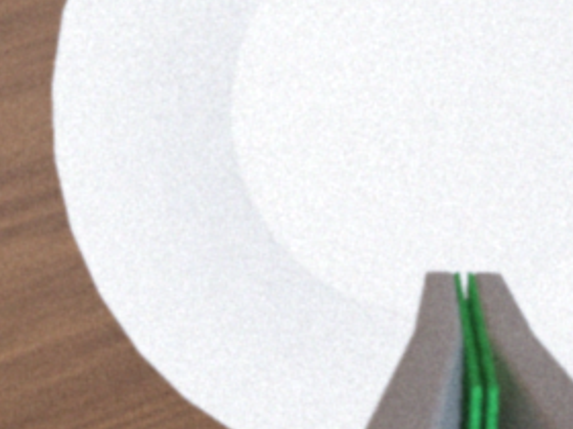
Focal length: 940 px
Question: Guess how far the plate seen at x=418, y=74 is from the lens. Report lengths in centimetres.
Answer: 29.9 centimetres

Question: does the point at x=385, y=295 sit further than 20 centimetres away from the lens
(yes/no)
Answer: Yes

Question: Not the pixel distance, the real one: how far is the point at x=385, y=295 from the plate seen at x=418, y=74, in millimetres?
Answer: 74 millimetres

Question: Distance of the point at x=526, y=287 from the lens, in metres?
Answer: 0.317 metres

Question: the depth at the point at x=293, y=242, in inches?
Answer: 12.0 inches

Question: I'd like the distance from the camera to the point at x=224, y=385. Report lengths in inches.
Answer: 11.8 inches

